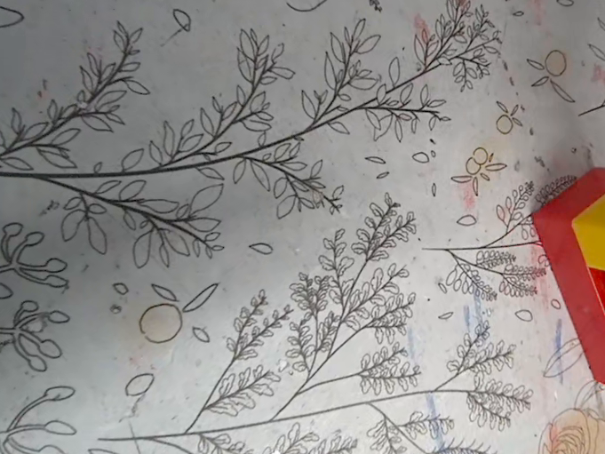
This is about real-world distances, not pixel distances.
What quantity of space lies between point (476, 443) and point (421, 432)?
0.021m

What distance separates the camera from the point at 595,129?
0.609 feet

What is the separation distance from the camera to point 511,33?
0.173 metres

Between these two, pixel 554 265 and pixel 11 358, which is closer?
pixel 11 358

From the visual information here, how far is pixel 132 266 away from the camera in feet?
0.493

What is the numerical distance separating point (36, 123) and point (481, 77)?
0.114 m

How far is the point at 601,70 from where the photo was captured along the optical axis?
184 millimetres

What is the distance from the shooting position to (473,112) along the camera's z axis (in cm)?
17.2

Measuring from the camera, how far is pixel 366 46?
0.160 metres

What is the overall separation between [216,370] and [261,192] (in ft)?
0.139

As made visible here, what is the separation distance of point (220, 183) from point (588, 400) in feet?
0.465

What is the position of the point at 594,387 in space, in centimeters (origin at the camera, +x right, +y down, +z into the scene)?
(10.2, 5.3, 19.6)

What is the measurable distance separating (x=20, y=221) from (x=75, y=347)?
0.028 meters

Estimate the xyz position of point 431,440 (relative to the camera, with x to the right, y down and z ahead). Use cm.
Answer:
(3.9, 5.9, 17.8)

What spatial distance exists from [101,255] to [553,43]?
14.0 centimetres

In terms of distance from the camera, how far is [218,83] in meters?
0.151

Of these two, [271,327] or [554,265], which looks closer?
[271,327]

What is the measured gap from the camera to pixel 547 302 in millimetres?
187

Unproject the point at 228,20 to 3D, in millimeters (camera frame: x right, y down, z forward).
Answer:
(-16, -47, 150)

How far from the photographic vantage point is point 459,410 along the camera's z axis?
7.10 inches
